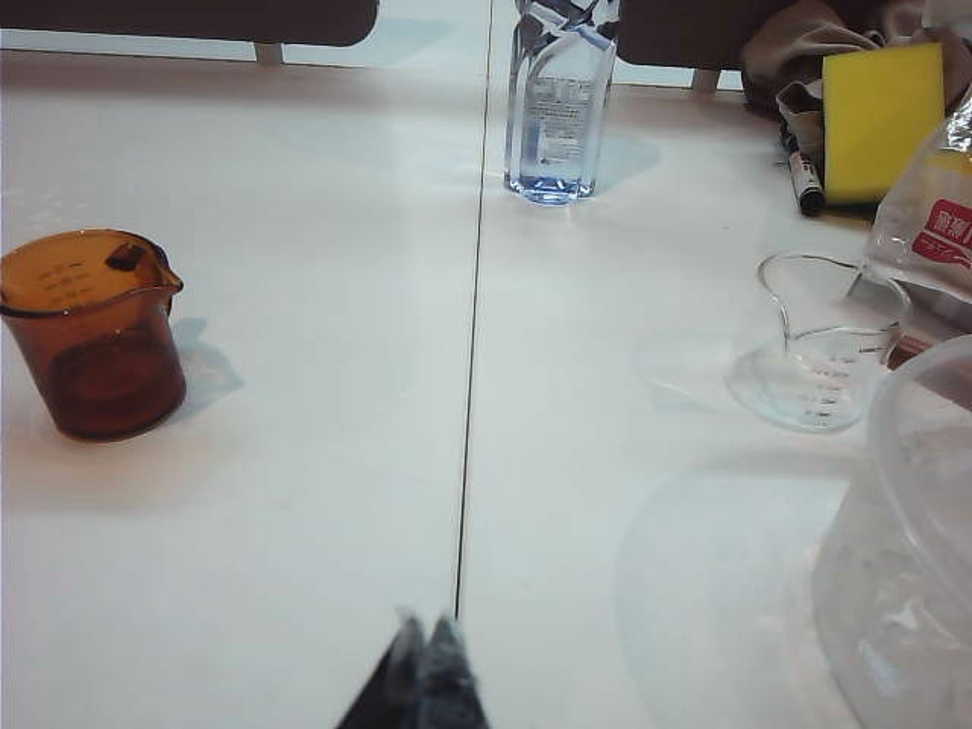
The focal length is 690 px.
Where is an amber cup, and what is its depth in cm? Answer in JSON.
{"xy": [79, 353], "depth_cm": 24.3}
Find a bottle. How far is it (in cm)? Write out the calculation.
Position in the image: (565, 46)
Opposite edges: (508, 96), (605, 104)
Size in the image = √((605 − 508)² + (104 − 96)²) = 97 px
Actual size ≈ 5.9 cm
Distance from the camera = focal length × actual size / size in the image = 690 × 5.9 / 97 = 42.0 cm
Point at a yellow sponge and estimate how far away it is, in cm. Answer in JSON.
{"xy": [883, 94], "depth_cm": 44.3}
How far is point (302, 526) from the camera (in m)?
0.240
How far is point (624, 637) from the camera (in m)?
0.214
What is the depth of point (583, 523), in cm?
24.7
